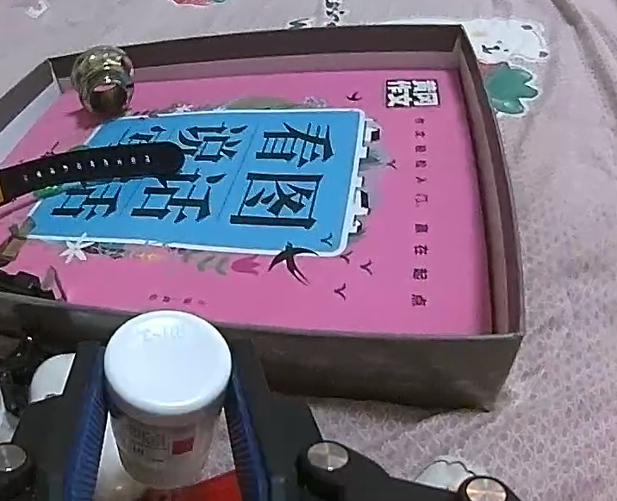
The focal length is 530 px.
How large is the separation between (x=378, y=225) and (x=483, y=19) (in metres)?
0.26

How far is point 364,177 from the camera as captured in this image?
0.814 feet

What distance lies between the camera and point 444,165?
0.25 metres

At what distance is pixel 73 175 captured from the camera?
0.862 ft

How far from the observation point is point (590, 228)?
0.714 feet

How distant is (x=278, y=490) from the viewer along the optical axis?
0.254 feet

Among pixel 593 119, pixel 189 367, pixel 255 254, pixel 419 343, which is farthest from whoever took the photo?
pixel 593 119

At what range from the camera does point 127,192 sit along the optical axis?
25.9cm

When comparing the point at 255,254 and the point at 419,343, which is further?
the point at 255,254

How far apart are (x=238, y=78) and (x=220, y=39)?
0.03m

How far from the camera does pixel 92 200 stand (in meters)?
0.26

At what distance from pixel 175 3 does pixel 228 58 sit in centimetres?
18.7

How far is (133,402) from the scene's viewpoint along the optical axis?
0.10 metres

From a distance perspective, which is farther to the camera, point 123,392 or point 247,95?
point 247,95

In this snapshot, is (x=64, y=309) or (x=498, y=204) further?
(x=498, y=204)

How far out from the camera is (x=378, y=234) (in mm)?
220

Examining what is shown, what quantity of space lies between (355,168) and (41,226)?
0.532ft

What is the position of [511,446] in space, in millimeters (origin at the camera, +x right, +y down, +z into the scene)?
(67, 61, 152)

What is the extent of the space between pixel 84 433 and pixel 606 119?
31.1 centimetres

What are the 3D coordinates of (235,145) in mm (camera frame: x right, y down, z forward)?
(-38, -57, 279)

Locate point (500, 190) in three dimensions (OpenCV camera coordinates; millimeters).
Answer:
(76, -22, 197)

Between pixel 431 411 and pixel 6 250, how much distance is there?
0.21 meters

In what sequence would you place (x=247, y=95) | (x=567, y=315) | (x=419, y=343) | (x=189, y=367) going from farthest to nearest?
(x=247, y=95) → (x=567, y=315) → (x=419, y=343) → (x=189, y=367)
